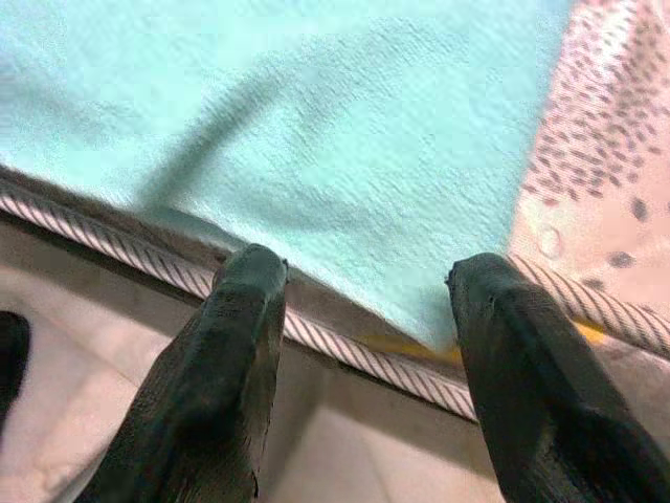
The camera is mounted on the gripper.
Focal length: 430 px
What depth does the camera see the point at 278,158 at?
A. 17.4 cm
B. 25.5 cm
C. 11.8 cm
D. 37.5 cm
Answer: C. 11.8 cm
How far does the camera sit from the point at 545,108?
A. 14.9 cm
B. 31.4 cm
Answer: A. 14.9 cm
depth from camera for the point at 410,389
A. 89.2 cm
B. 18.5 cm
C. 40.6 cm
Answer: B. 18.5 cm
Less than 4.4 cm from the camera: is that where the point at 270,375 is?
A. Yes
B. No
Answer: B. No
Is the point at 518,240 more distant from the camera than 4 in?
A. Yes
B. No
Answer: A. Yes
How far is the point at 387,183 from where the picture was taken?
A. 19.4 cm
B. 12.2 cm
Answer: B. 12.2 cm
